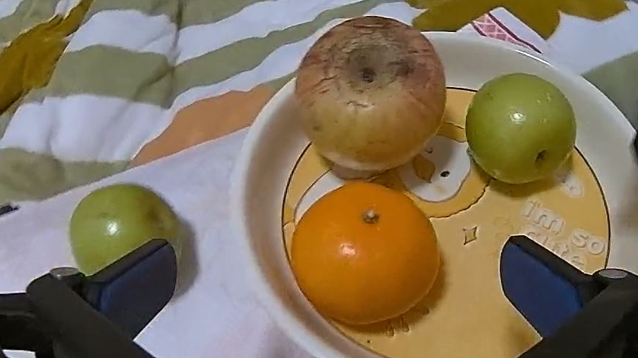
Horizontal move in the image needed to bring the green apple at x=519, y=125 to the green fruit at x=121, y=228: left.
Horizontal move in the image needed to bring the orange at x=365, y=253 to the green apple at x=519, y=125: right.
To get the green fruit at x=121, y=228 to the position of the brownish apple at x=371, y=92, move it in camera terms 108 mm right, 59 mm up and 18 mm forward.
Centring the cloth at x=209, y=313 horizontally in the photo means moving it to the right.
